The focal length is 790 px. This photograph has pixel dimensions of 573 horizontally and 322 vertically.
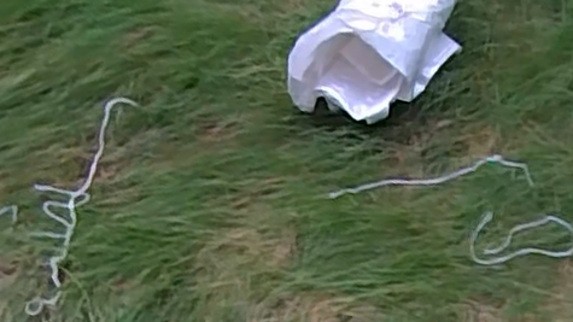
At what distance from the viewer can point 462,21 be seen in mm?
1040

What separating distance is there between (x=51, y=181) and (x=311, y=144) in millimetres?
296

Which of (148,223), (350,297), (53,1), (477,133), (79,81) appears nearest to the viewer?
(350,297)

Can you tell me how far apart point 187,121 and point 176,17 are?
0.562 ft

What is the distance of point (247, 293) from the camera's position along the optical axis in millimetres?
739

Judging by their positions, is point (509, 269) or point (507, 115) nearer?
point (509, 269)

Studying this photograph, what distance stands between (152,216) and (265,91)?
249 millimetres

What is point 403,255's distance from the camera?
797 mm

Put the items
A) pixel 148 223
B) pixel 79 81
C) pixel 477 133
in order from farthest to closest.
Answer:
pixel 79 81 > pixel 477 133 > pixel 148 223

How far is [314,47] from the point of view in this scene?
91.9 centimetres

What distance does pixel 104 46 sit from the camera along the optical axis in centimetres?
110.0

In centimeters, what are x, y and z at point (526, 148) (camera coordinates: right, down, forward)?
(28.4, -1.5, 92.0)

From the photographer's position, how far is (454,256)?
80.3 cm

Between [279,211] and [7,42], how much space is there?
0.478 m

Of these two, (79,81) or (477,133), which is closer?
(477,133)

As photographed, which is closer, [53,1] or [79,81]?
[79,81]

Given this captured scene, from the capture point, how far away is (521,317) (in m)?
0.734

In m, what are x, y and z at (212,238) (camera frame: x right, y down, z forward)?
(-0.074, 0.080, 0.835)

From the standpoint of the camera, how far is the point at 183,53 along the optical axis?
1067 mm

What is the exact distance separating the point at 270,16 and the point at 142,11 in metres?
0.170

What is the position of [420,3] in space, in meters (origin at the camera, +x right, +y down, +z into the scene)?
(0.160, -0.187, 0.950)

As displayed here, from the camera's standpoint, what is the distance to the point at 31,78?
1.085m

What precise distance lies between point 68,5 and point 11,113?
20.4 cm
